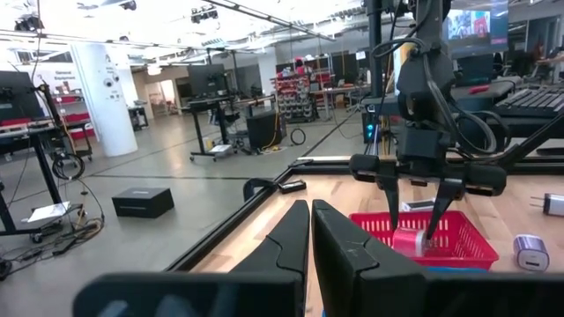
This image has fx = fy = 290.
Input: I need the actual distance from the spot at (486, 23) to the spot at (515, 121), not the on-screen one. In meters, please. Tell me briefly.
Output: The 3D distance between the spot at (486, 23) and the spot at (515, 121) comes to 0.58 meters.
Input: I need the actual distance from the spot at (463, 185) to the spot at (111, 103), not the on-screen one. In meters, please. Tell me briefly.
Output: The 3D distance between the spot at (463, 185) and the spot at (111, 103) comes to 5.63 meters.
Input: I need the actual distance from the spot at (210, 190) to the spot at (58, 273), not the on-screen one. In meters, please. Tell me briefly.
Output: The 3D distance between the spot at (210, 190) and the spot at (58, 273) comes to 1.48 meters.
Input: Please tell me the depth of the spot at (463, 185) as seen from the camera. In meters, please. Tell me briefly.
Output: The camera sees the spot at (463, 185) at a depth of 0.36 meters.
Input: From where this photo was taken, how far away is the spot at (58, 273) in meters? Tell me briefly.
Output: The estimated depth of the spot at (58, 273) from the camera is 2.03 meters.
